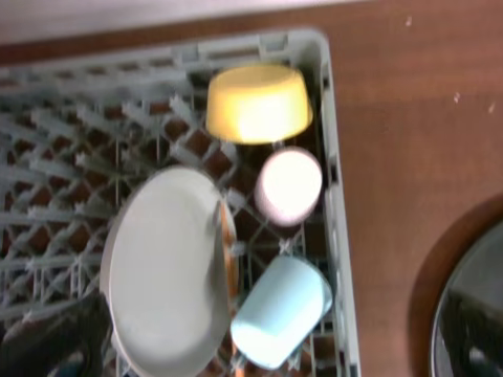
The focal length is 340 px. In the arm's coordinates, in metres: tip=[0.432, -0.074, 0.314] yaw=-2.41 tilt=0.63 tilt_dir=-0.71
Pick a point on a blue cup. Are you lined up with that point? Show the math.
Blue cup: pixel (281, 312)
Going straight down, the gripper lands at: (301, 266)
Gap right in the image ≈ -0.018 m
Gap up in the image ≈ -0.039 m
Image right, in the arm's axes = (cos(yaw), sin(yaw)) = (cos(-2.41), sin(-2.41)) = (-0.744, -0.668)
Image up, in the arm's axes = (-sin(yaw), cos(yaw)) = (0.668, -0.744)
Move = gap right × image right + gap up × image up = -0.018 × (-0.744, -0.668) + (-0.039) × (0.668, -0.744) = (-0.013, 0.041) m
Target = tip + move = (0.432, -0.074) + (-0.013, 0.041) = (0.419, -0.033) m
Distance to move = √((-0.013)² + 0.041²) = 0.043 m
Lined up (within 0.02 m)? 0.043 ≥ 0.02, so no
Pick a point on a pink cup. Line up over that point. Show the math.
Pink cup: pixel (288, 185)
Going straight down, the gripper lands at: (301, 266)
Gap right in the image ≈ -0.011 m
Gap up in the image ≈ 0.074 m
Image right, in the arm's axes = (cos(yaw), sin(yaw)) = (cos(-2.41), sin(-2.41)) = (-0.744, -0.668)
Image up, in the arm's axes = (-sin(yaw), cos(yaw)) = (0.668, -0.744)
Move = gap right × image right + gap up × image up = -0.011 × (-0.744, -0.668) + 0.074 × (0.668, -0.744) = (0.058, -0.048) m
Target = tip + move = (0.432, -0.074) + (0.058, -0.048) = (0.490, -0.122) m
Distance to move = √(0.058² + (-0.048)²) = 0.075 m
Lined up to begin with (within 0.02 m)? 0.075 ≥ 0.02, so no
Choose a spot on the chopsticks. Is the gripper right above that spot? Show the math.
Chopsticks: pixel (226, 251)
Going straight down, the gripper lands at: (301, 266)
Gap right in the image ≈ -0.078 m
Gap up in the image ≈ 0.014 m
Image right, in the arm's axes = (cos(yaw), sin(yaw)) = (cos(-2.41), sin(-2.41)) = (-0.744, -0.668)
Image up, in the arm's axes = (-sin(yaw), cos(yaw)) = (0.668, -0.744)
Move = gap right × image right + gap up × image up = -0.078 × (-0.744, -0.668) + 0.014 × (0.668, -0.744) = (0.067, 0.042) m
Target = tip + move = (0.432, -0.074) + (0.067, 0.042) = (0.499, -0.032) m
Distance to move = √(0.067² + 0.042²) = 0.079 m
Lined up (within 0.02 m)? 0.079 ≥ 0.02, so no
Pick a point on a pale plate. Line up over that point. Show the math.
Pale plate: pixel (169, 271)
Going straight down, the gripper lands at: (301, 266)
Gap right in the image ≈ -0.119 m
Gap up in the image ≈ -0.004 m
Image right, in the arm's axes = (cos(yaw), sin(yaw)) = (cos(-2.41), sin(-2.41)) = (-0.744, -0.668)
Image up, in the arm's axes = (-sin(yaw), cos(yaw)) = (0.668, -0.744)
Move = gap right × image right + gap up × image up = -0.119 × (-0.744, -0.668) + (-0.004) × (0.668, -0.744) = (0.086, 0.082) m
Target = tip + move = (0.432, -0.074) + (0.086, 0.082) = (0.518, 0.008) m
Distance to move = √(0.086² + 0.082²) = 0.119 m
Lined up to begin with (within 0.02 m)? 0.119 ≥ 0.02, so no
